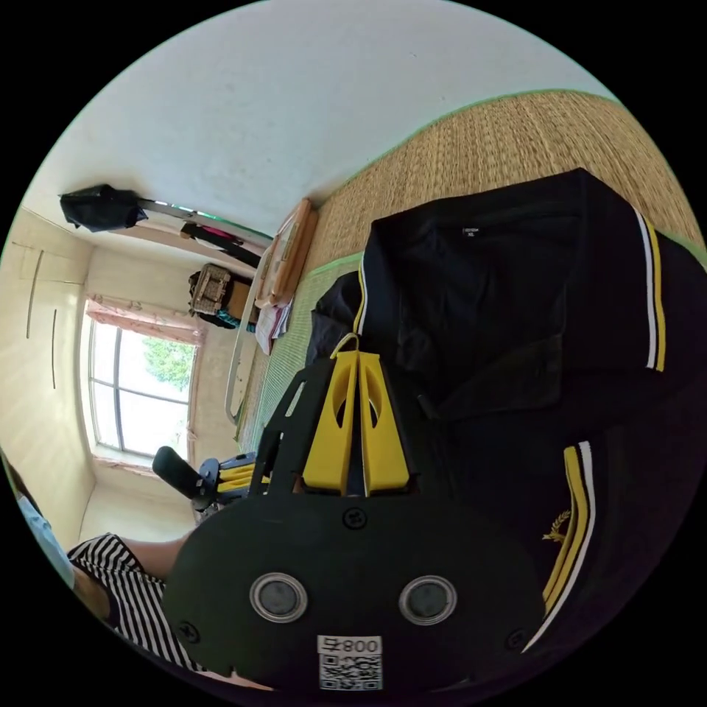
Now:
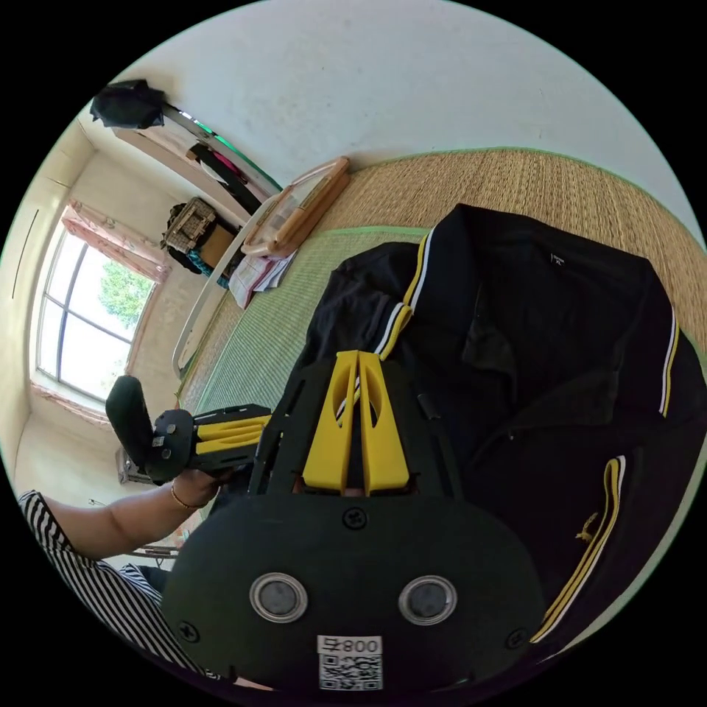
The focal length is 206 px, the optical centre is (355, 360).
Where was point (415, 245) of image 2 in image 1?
[356, 273]
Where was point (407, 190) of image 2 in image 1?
[354, 214]
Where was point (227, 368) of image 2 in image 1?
[267, 407]
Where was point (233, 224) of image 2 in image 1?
[249, 277]
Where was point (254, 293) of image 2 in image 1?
[273, 340]
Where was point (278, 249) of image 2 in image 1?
[278, 299]
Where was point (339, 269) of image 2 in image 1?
[316, 309]
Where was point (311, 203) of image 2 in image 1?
[291, 253]
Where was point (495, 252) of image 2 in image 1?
[410, 255]
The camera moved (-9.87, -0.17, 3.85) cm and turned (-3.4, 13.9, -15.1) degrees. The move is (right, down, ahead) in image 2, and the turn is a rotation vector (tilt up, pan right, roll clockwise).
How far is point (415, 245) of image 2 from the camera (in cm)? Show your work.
Match in image 1: (356, 273)
Lens distortion: too large to triangulate
Depth by eye ≈ 22.6 cm
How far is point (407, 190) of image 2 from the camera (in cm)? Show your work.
Match in image 1: (354, 214)
Lens distortion: too large to triangulate
Depth by eye ≈ 29.0 cm
